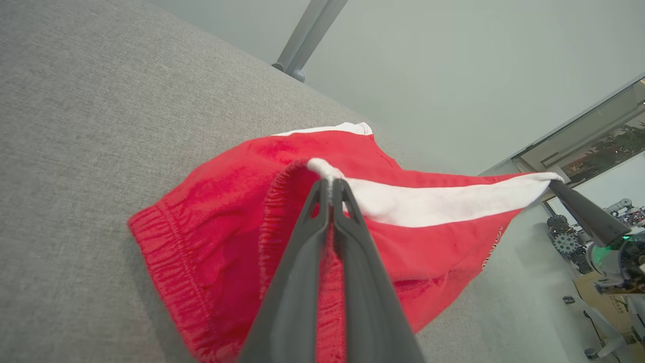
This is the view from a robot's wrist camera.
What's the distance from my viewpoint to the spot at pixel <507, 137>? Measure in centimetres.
Approximately 88 centimetres
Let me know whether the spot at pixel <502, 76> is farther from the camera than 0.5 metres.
Yes
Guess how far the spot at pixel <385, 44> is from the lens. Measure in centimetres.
Approximately 63 centimetres
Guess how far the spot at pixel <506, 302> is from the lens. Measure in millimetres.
Approximately 346 millimetres
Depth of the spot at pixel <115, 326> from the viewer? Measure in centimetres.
Approximately 10 centimetres
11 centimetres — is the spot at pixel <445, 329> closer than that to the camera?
No
